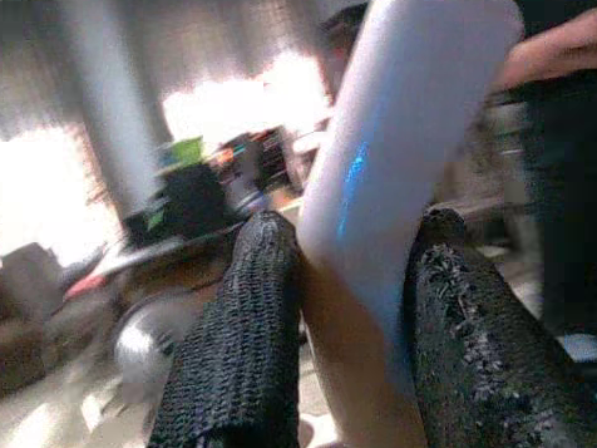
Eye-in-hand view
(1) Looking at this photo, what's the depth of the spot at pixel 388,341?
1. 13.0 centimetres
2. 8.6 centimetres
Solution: 2. 8.6 centimetres
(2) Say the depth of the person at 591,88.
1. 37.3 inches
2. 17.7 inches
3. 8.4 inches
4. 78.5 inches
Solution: 1. 37.3 inches
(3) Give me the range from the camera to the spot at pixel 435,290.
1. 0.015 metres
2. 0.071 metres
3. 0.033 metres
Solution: 2. 0.071 metres
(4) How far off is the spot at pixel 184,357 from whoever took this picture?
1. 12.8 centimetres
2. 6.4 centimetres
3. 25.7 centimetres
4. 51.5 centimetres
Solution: 2. 6.4 centimetres
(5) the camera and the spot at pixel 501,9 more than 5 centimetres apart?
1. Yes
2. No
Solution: 1. Yes
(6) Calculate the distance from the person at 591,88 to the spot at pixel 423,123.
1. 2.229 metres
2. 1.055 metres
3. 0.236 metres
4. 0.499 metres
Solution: 2. 1.055 metres
